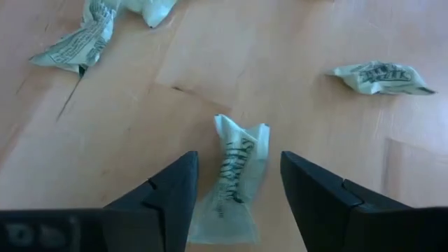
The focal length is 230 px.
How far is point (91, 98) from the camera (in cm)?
10.9
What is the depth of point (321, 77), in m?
0.13
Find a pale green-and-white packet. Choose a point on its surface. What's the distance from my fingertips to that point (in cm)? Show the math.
Where the fingertips would meet: pixel (244, 164), depth: about 10.9 cm
Pale green-and-white packet: pixel (375, 77), depth: about 12.7 cm
Ahead = object depth - fingertip depth = 12.7 - 10.9 = 1.8 cm
Right of the fingertips: about 7.6 cm
Down from the fingertips: about -4.6 cm
Total distance = sqrt(ahead^2 + right^2 + down^2) = sqrt(1.8^2 + 7.6^2 + (-4.6)^2) = 9.1 cm
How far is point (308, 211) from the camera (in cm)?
8.2
